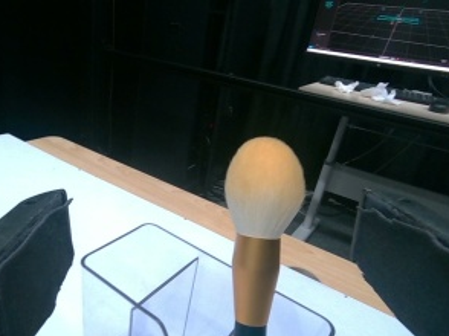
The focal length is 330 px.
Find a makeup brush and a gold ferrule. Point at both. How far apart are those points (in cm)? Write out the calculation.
Makeup brush: at (263, 184), depth ≈ 15.6 cm
Gold ferrule: at (257, 252), depth ≈ 16.4 cm
Difference in the image plane ≈ 3.4 cm
Depth difference = 16.4 - 15.6 = 0.8 cm
Distance = sqrt(difference in the image plane^2 + depth difference^2) = sqrt(3.4^2 + 0.8^2) = 3.5 cm
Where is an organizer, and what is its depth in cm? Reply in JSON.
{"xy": [158, 294], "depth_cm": 18.4}
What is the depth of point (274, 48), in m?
1.890
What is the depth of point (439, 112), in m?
1.058
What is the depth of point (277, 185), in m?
0.156
